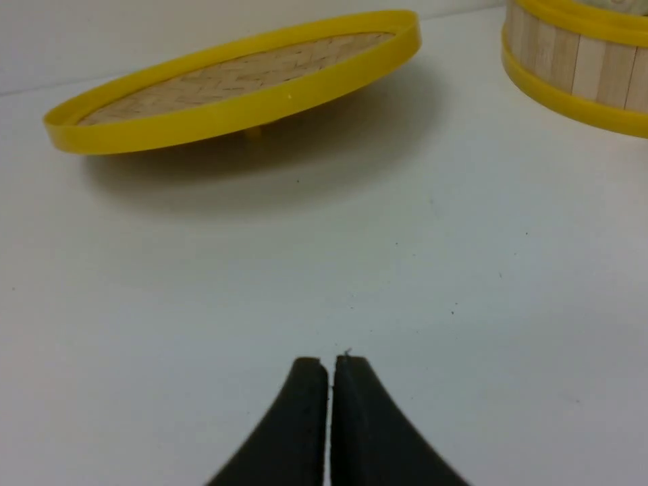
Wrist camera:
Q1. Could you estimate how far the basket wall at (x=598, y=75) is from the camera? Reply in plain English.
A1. In camera coordinates, the basket wall at (x=598, y=75) has a depth of 0.379 m.

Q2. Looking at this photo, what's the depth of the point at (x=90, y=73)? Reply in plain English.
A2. The camera is separated from the point at (x=90, y=73) by 0.541 m.

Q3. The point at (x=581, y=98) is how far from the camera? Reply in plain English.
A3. The point at (x=581, y=98) sits 0.397 m from the camera.

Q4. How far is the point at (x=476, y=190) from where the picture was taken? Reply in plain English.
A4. The camera is separated from the point at (x=476, y=190) by 0.366 m.

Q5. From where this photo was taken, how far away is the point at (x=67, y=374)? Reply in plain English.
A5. Along the camera's viewing axis, the point at (x=67, y=374) is 0.297 m out.

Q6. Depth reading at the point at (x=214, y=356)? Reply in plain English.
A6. The camera sees the point at (x=214, y=356) at a depth of 0.294 m.

